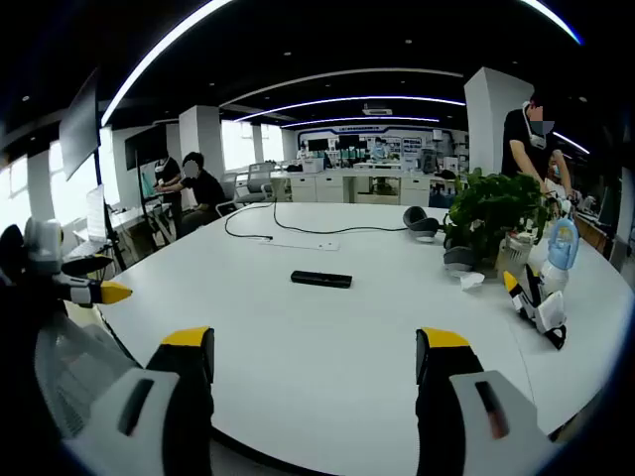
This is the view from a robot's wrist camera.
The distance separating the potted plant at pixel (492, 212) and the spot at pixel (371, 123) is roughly four hundred seventy-nine centimetres.
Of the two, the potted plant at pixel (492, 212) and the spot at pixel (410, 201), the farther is the spot at pixel (410, 201).
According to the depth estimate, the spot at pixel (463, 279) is forty-two centimetres from the camera.
